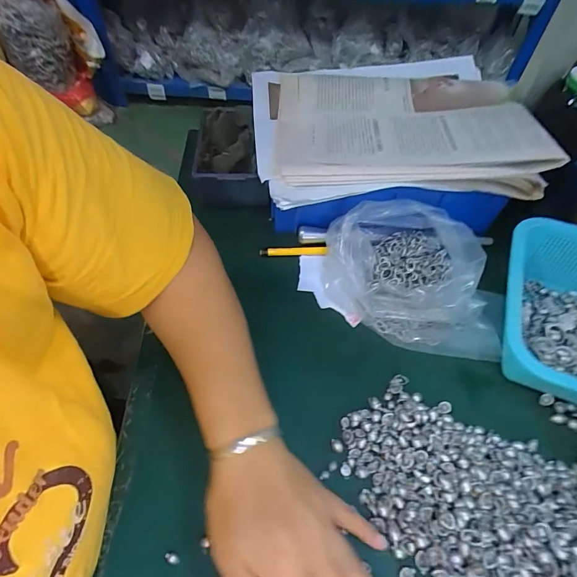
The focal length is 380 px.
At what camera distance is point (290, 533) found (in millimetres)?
248

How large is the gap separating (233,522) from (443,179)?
0.351m

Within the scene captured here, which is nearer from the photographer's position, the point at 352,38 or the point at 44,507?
the point at 44,507

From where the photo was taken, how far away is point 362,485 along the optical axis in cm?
31.7

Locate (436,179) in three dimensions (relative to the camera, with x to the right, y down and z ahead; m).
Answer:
(0.148, -0.109, 0.382)

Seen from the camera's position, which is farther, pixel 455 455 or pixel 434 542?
pixel 455 455

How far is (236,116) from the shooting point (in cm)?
55.2

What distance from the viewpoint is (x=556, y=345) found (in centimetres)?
39.1

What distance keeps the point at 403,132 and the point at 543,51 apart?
0.170 metres

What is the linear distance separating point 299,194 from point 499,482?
0.307 m

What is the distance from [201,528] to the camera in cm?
29.5

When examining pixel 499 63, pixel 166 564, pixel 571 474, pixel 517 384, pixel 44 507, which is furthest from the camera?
pixel 499 63

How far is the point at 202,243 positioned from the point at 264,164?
0.471 ft

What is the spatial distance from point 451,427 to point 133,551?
0.280 m

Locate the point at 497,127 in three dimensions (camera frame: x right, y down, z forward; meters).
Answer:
(0.221, -0.170, 0.401)

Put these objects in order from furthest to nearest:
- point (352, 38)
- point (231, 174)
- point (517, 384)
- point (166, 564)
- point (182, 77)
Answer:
point (182, 77) → point (352, 38) → point (231, 174) → point (517, 384) → point (166, 564)

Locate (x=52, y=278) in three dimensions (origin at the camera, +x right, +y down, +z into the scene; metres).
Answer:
(-0.134, -0.005, 0.215)

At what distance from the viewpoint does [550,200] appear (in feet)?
1.560

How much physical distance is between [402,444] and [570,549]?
0.130 m

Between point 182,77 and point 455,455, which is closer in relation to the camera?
point 455,455

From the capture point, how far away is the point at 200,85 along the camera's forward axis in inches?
90.14

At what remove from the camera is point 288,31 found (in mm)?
2321

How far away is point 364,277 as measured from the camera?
0.404 metres
